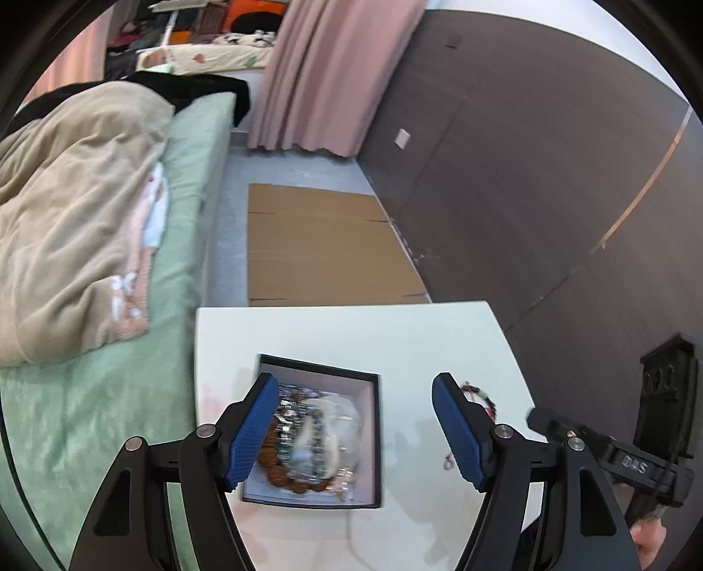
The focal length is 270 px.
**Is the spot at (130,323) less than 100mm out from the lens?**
Nope

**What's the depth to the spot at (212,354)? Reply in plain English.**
241mm or so.

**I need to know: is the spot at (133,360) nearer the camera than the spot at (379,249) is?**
Yep

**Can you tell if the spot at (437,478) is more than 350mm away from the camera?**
Nope

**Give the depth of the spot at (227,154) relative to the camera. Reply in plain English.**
It's about 1239mm away.

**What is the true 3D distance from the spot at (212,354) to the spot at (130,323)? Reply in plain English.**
Just about 99mm.

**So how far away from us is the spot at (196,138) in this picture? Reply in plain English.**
It's about 483mm away.

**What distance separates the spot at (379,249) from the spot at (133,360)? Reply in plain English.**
Estimated: 1051mm.

